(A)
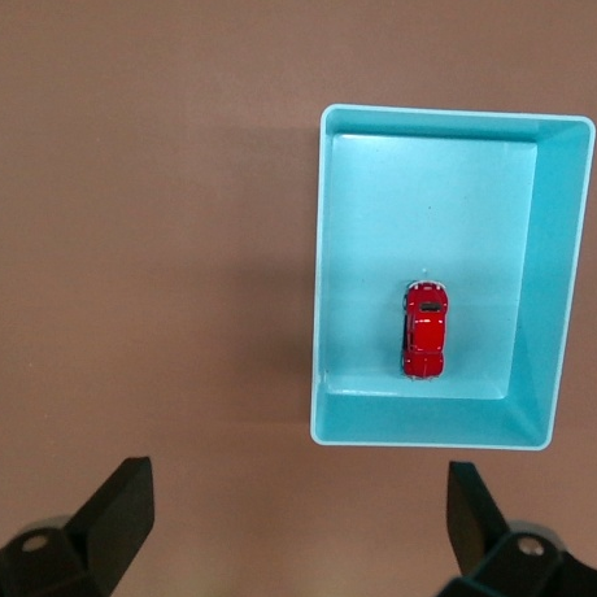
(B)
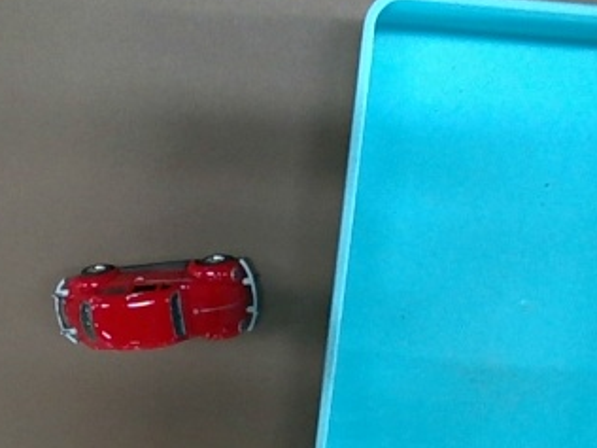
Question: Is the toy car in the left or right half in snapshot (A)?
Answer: right

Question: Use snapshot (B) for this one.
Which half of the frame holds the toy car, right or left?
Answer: left

